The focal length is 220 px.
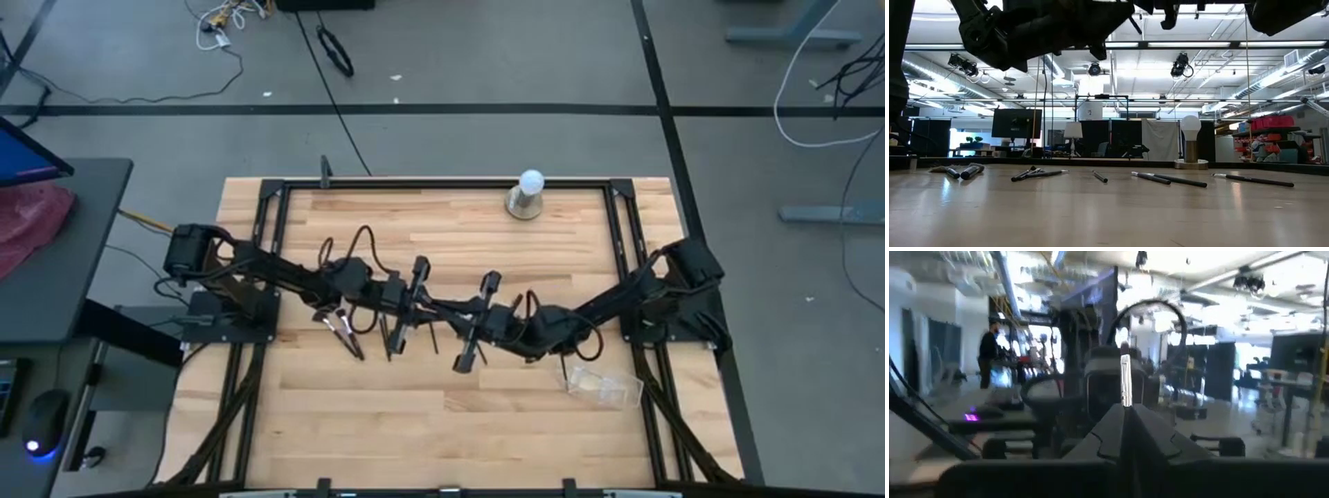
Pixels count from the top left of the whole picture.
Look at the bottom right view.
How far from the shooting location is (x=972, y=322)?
423.9cm

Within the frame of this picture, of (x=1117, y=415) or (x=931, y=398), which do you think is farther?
(x=931, y=398)

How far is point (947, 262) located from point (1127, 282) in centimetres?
326.9

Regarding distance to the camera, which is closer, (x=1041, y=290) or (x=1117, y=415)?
(x=1117, y=415)

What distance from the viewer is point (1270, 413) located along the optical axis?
361.2 centimetres

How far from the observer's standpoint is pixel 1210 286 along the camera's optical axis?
447.9 centimetres

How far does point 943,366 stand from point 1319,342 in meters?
5.495

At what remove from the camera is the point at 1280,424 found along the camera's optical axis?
3394 mm

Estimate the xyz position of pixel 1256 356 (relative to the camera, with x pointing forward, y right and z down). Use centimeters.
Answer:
(425.3, 286.8, -35.4)

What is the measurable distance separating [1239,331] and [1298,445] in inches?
102.68

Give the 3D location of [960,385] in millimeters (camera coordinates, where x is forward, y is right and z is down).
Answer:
(3866, -2558, 183)

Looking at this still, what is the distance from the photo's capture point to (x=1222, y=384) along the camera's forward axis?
4.519 meters

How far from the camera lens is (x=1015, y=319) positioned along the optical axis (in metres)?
4.383

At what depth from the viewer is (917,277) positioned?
3767 millimetres

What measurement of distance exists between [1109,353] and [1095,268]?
4400 millimetres

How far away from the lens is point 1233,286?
4.321 metres

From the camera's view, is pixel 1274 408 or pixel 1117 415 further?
pixel 1274 408
